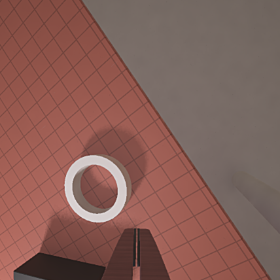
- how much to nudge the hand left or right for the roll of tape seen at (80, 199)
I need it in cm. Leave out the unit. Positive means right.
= -9.3
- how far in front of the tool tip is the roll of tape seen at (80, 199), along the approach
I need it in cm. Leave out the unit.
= 17.5
